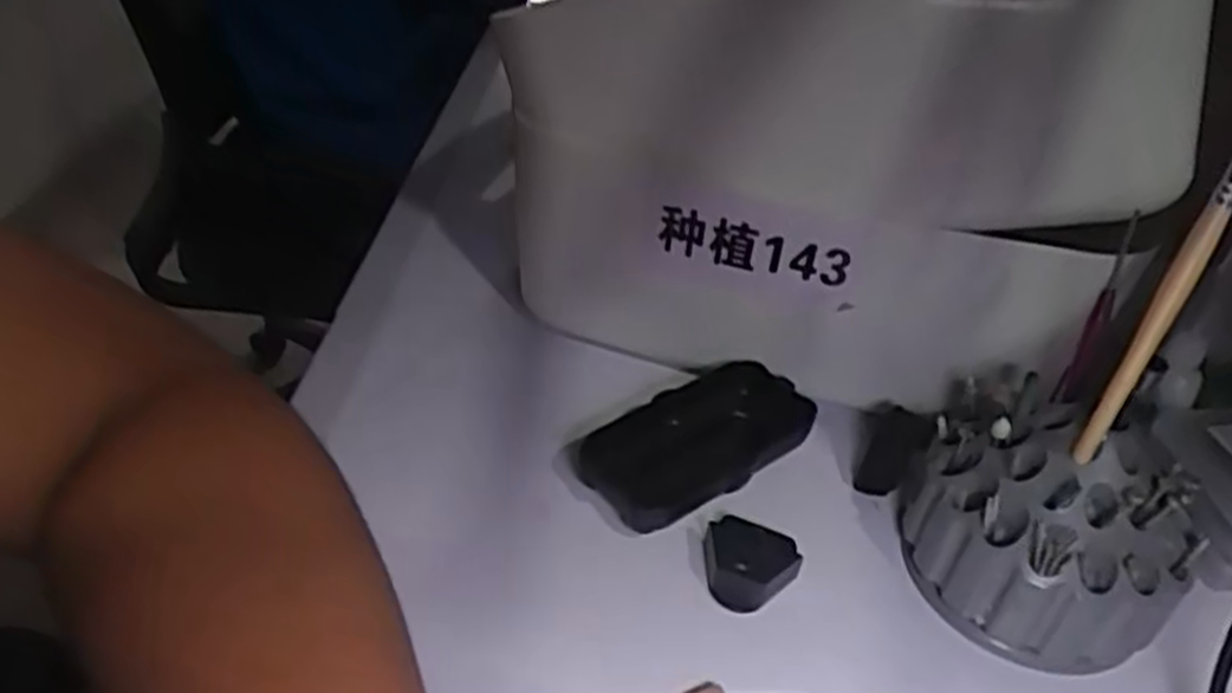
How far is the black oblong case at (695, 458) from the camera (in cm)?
42.6
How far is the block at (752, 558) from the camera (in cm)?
37.8
